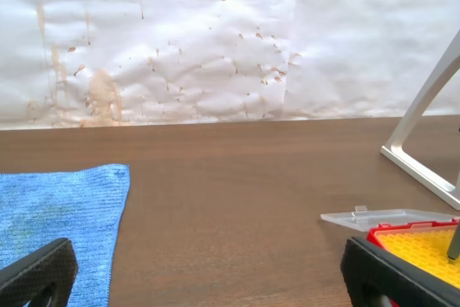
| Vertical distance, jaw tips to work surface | 17.4 cm |
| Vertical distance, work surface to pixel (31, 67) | 12.3 cm |
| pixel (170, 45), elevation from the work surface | 16.1 cm |
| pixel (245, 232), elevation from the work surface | 0.0 cm |
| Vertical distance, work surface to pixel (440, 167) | 0.0 cm |
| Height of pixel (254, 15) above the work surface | 21.8 cm |
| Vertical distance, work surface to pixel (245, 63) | 12.7 cm |
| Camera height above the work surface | 25.3 cm |
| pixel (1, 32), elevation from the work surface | 18.6 cm |
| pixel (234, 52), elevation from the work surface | 14.9 cm |
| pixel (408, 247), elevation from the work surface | 4.7 cm |
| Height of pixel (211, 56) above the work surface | 14.1 cm |
